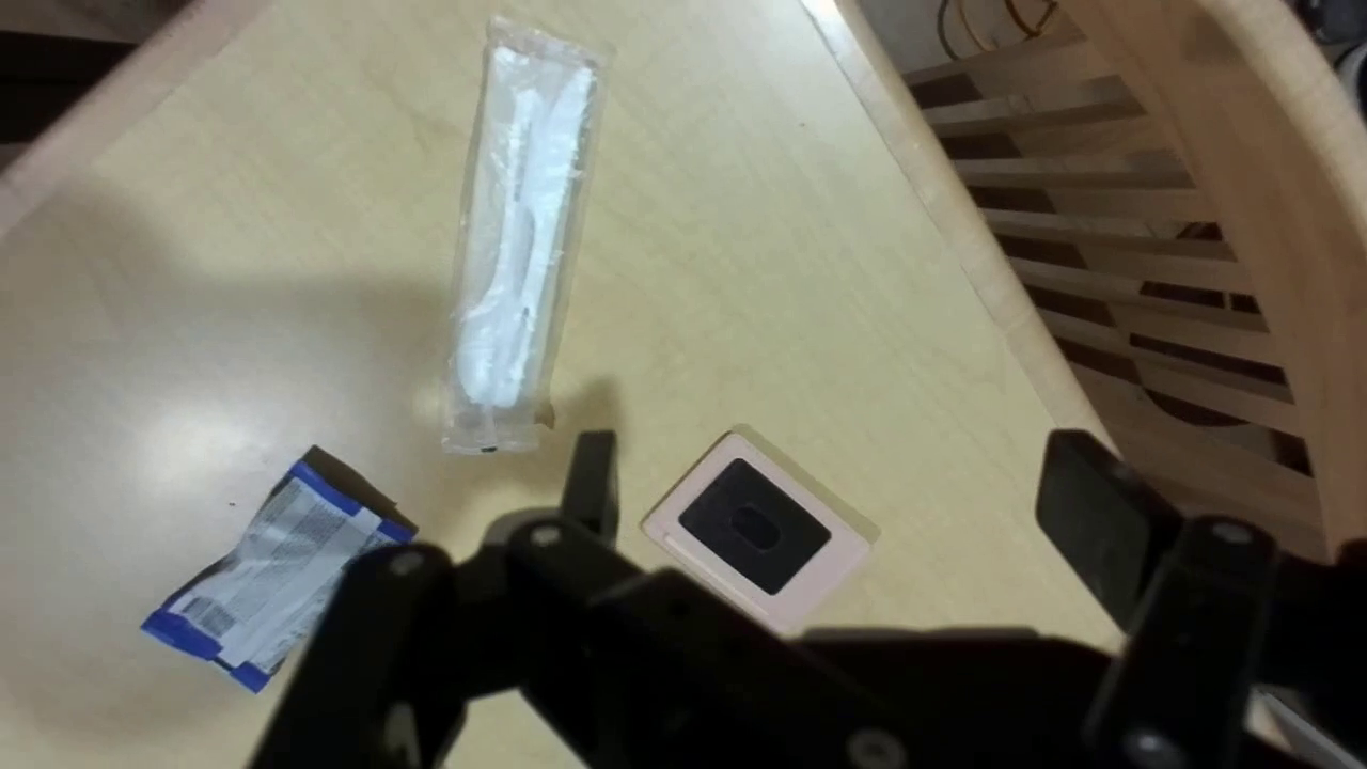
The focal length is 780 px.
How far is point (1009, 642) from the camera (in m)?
0.096
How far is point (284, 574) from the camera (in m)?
0.413
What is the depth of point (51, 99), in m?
0.627
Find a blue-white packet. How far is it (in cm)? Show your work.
Pixel: (288, 571)
Endpoints: (202, 659), (370, 483)
Apparent size = √((370 - 202)² + (659 - 483)²) = 243 px
True size ≈ 14.1 cm
Depth = focal length × true size / apparent size = 780 × 14.1 / 243 = 45.3 cm
